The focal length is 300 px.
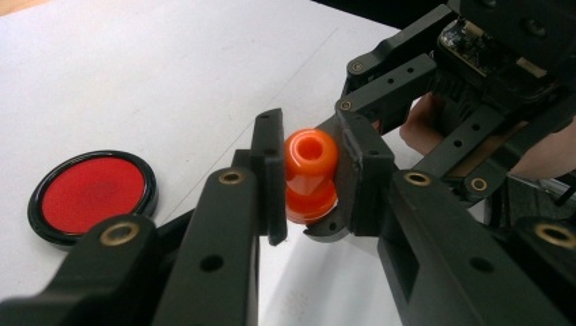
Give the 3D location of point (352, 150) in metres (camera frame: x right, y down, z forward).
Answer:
(0.019, -0.004, 0.088)

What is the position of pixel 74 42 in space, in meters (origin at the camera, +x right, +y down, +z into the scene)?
(-0.215, -0.121, 0.293)

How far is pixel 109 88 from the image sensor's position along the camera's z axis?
258 mm

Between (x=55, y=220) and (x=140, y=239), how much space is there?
15.0cm

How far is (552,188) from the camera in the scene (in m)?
1.172

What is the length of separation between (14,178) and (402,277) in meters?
0.239

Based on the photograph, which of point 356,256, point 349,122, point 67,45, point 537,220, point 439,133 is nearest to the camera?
point 537,220

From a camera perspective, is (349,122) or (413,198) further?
(349,122)

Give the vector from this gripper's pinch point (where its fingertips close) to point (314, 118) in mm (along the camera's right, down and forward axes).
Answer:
(19, -36, 163)

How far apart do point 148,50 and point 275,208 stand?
11.44 inches

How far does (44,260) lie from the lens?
0.163 metres

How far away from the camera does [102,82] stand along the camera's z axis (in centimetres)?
26.3

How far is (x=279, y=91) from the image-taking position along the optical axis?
29.0 centimetres

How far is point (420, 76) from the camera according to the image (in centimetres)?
13.1

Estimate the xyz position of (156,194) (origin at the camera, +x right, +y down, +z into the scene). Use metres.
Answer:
(-0.086, 0.021, 0.192)

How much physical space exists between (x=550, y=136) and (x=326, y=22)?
330mm

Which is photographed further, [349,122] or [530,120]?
[530,120]

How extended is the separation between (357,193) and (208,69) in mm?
256

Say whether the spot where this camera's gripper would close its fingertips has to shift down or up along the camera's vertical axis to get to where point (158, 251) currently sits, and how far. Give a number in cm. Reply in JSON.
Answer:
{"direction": "down", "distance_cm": 2.4}

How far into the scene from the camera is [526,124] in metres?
0.121

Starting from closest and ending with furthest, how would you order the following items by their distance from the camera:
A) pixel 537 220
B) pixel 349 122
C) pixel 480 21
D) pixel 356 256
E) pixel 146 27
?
pixel 537 220 → pixel 349 122 → pixel 480 21 → pixel 356 256 → pixel 146 27

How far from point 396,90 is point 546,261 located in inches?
3.70

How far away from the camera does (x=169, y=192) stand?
0.659 ft

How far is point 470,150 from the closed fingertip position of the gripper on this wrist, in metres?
0.066

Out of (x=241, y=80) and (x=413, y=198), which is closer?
(x=413, y=198)

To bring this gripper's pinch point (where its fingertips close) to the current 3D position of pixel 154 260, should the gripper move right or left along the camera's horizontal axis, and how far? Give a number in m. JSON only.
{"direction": "left", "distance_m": 0.032}

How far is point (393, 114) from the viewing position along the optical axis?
0.502ft
